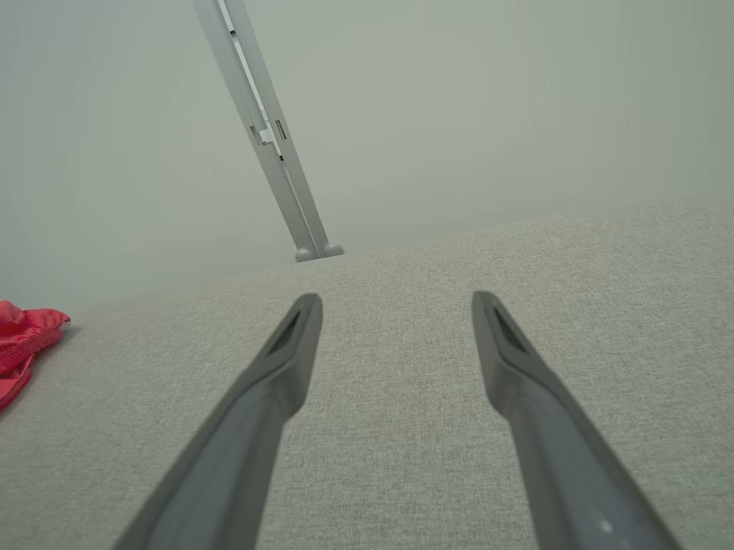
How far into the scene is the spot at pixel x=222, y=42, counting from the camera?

~64.4 centimeters

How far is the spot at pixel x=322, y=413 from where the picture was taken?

~25.8 centimeters

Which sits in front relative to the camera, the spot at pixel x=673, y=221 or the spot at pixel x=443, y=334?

the spot at pixel x=443, y=334

